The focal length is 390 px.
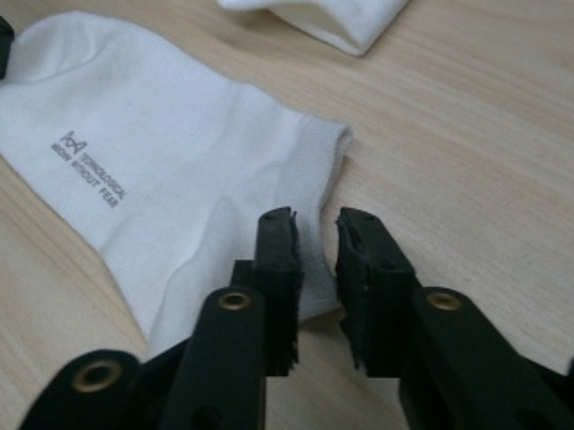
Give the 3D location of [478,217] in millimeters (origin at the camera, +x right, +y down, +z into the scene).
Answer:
(59, 1, 120)

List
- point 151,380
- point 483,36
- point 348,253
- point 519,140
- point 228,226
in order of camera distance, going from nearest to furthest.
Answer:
point 151,380
point 348,253
point 228,226
point 519,140
point 483,36

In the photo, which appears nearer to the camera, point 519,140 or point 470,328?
point 470,328

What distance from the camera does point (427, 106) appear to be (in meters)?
0.141

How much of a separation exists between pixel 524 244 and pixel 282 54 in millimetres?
113

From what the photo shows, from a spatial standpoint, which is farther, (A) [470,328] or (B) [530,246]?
(B) [530,246]

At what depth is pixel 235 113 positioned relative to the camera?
0.448ft

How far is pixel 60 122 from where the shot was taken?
6.05 inches

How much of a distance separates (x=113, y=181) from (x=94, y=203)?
0.040 feet

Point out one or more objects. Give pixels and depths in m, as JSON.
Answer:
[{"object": "flat sock", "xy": [171, 162], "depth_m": 0.130}]

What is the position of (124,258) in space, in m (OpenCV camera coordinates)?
(-0.053, 0.014, 0.125)

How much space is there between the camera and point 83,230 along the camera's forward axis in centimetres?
13.4

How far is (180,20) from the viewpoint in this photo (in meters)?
0.179

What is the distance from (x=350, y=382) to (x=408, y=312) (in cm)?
4.3

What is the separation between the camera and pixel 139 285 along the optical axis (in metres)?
0.118

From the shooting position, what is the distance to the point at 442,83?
0.474 feet

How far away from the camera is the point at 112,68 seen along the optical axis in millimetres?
159

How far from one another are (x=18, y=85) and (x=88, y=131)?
0.137 feet
